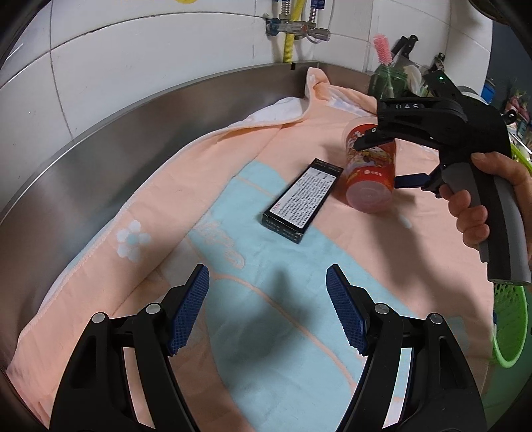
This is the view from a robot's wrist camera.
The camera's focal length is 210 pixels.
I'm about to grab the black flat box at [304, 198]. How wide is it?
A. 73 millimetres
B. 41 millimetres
B
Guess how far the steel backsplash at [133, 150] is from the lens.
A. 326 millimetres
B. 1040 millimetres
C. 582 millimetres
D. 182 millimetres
D
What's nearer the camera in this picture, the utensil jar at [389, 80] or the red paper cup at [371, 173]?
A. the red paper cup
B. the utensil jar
A
